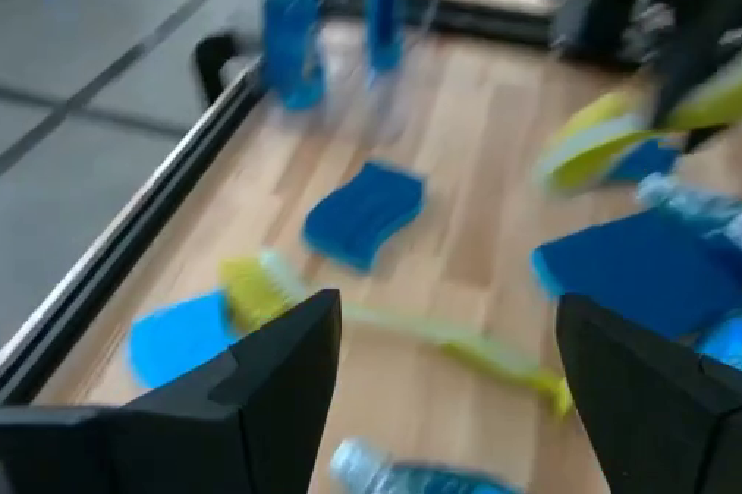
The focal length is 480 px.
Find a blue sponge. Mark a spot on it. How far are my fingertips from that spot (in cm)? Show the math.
Where the fingertips would meet: pixel (459, 318), depth ≈ 11.0 cm
Blue sponge: pixel (371, 207), depth ≈ 41.0 cm
Forward = object depth − fingertip depth = 41.0 − 11.0 = 30.0 cm
Right of the fingertips ≈ -4.8 cm
Down from the fingertips ≈ -4.4 cm
Distance = √(forward² + right² + down²) = √(30.0² + (-4.8)² + (-4.4)²) = 30.7 cm
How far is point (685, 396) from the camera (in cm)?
6.5
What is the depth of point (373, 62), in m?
0.572
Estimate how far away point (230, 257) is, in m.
0.387
